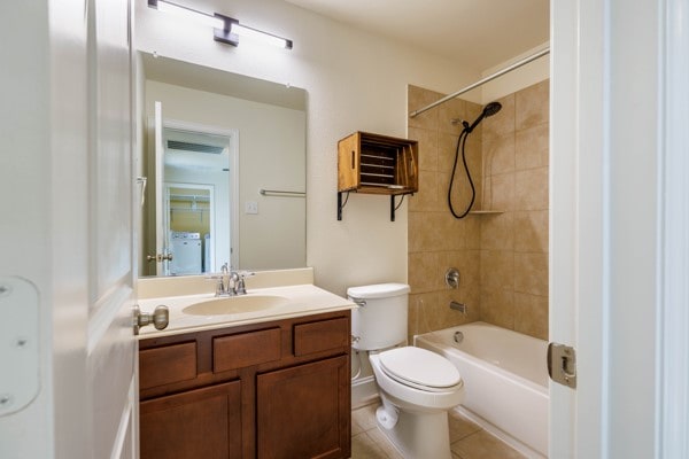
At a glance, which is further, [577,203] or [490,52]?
[490,52]

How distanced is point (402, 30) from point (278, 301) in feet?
6.32

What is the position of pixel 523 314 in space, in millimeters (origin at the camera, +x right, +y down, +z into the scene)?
(1354, 649, 2291)

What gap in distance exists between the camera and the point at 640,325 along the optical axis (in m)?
0.41

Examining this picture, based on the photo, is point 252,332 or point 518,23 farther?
point 518,23

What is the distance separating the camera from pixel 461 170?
2.47 m

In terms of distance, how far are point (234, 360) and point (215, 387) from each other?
11 centimetres

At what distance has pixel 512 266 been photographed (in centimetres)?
237

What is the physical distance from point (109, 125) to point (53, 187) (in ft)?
0.91

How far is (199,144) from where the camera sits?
1595 mm

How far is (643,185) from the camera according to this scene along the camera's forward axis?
407 mm

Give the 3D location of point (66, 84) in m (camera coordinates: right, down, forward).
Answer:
(-0.24, -0.12, 0.26)

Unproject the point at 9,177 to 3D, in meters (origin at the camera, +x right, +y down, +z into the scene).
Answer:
(-0.22, -0.03, 0.20)

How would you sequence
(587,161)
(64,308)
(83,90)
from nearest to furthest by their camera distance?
(64,308), (83,90), (587,161)

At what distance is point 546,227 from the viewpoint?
2.14m

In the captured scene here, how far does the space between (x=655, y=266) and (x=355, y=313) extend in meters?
1.59

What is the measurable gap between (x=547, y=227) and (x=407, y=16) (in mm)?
1692

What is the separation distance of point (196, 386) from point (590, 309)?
1.24m

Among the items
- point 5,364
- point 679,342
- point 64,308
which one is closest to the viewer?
point 5,364

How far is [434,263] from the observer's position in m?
2.35

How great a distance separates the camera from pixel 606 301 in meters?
0.44

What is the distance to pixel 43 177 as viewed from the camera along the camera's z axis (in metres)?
0.22
